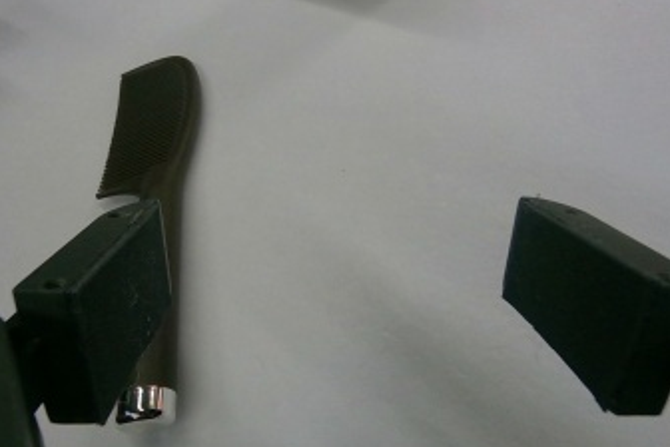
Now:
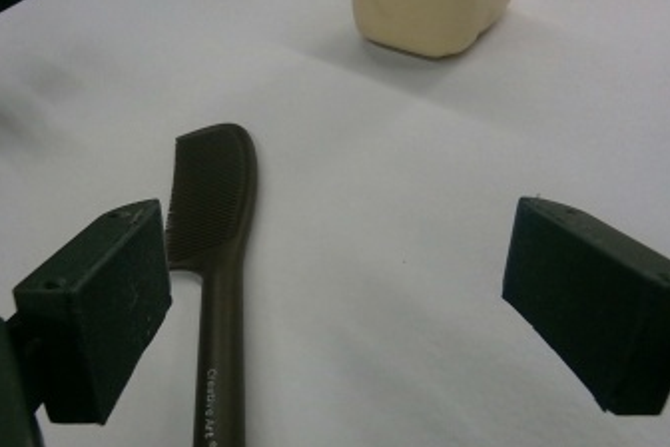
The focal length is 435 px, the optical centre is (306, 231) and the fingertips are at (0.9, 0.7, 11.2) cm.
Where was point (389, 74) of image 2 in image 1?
out of view
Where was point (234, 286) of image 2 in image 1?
[169, 202]
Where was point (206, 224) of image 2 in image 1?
[146, 150]
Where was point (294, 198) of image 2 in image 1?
[236, 122]
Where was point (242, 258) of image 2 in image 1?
[181, 178]
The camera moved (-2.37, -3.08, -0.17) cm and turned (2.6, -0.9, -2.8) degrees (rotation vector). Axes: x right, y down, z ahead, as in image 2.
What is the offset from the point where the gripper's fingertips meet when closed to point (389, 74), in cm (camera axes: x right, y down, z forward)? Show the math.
Same point in image 1: out of view, so can't triangulate
Depth ~ 27.4 cm
Right of the camera = (x - centre x) * depth / focal length = (389 - 306) * 27.4 / 435 = 5.2 cm
Down from the camera = (y - centre y) * depth / focal length = (74 - 231) * 27.4 / 435 = -9.9 cm
Offset = (right, down, depth) - fingertips = (5.2, -9.9, 27.4) - (0.9, 0.7, 11.2) = (4.3, -10.6, 16.2) cm
Between the fingers? no
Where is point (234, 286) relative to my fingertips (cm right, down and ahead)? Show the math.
Same point in image 1: (169, 202)
Lens distortion: small
Corrected for the turn = (169, 202) rotated by (-2.6, 0.9, 2.8) degrees = (178, 215)
Disparity in y = 215 - 286 = -71 px
Pixels from centre = 215 - 231 = -16 px
Depth = (focal length * move down - pixels from centre * move ahead) / disparity = (435 * (-3.08) - (-16) * (-0.17)) / (-71) = (-1339.8 - 2.72) / (-71) = -1342.52 / (-71) = 18.9 cm
Right of the camera = (x - centre x) * depth / focal length = (234 - 306) * 18.9 / 435 = -3.1 cm
Down from the camera = (y - centre y) * depth / focal length = (286 - 231) * 18.9 / 435 = 2.4 cm
Offset = (right, down, depth) - fingertips = (-3.1, 2.4, 18.9) - (0.9, 0.7, 11.2) = (-4.0, 1.7, 7.7) cm
Between the fingers? no
